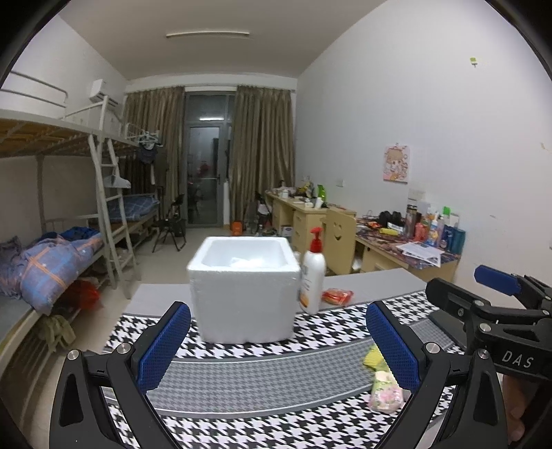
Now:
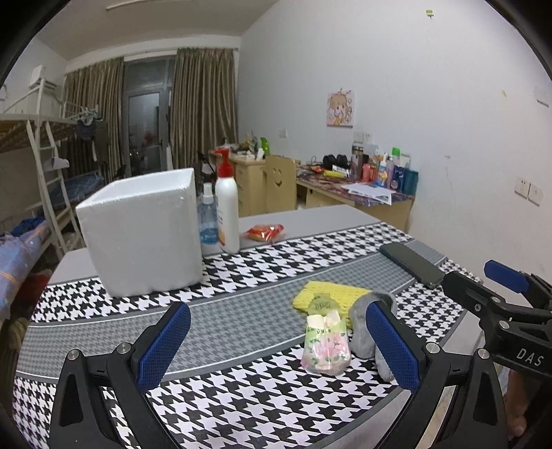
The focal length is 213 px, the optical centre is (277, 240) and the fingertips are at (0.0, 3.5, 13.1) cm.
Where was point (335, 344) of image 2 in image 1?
[393, 392]
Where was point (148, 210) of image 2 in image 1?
[262, 283]
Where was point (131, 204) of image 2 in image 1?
[248, 277]
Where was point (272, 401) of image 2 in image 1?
[346, 429]
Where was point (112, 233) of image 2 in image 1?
[223, 295]
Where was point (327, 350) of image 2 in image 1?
[387, 396]
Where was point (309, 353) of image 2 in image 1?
[375, 398]
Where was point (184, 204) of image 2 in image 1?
[295, 283]
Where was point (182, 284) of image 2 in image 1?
[273, 339]
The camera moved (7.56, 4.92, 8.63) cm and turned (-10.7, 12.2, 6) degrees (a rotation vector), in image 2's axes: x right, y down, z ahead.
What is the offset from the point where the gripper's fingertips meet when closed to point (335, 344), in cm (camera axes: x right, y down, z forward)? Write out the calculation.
Same point in image 1: (393, 392)
Lens distortion: too large to triangulate
Depth ≈ 19.8 cm
Right of the camera ≈ 6.1 cm
Down from the camera ≈ 10.9 cm
Offset = (right, down, depth) − fingertips = (6.1, 10.9, 19.8) − (0.0, 3.5, 13.1) = (6.1, 7.4, 6.7) cm
Between the fingers? no
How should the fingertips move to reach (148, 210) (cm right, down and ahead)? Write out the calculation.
Same point in image 1: (262, 283)
Lens distortion: too large to triangulate
Depth ≈ 22.8 cm
Right of the camera ≈ -16.1 cm
Down from the camera ≈ -3.7 cm
Offset = (right, down, depth) − fingertips = (-16.1, -3.7, 22.8) − (0.0, 3.5, 13.1) = (-16.1, -7.2, 9.7) cm
Between the fingers? no
